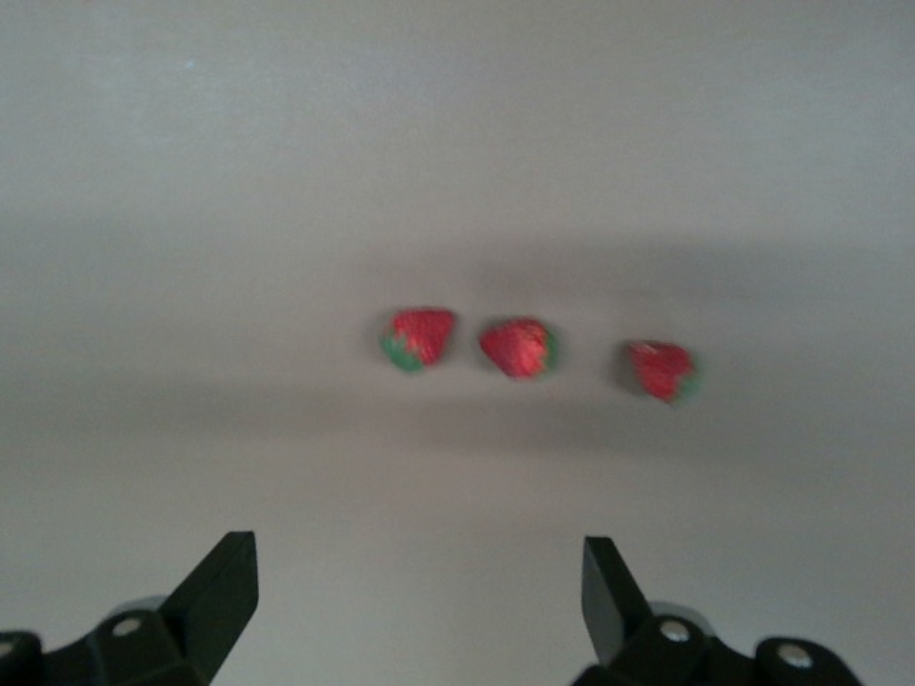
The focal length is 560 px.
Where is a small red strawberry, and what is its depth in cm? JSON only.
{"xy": [519, 346], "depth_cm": 27.6}
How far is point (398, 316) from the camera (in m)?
0.282
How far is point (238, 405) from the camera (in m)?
0.306
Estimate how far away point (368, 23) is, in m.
0.248
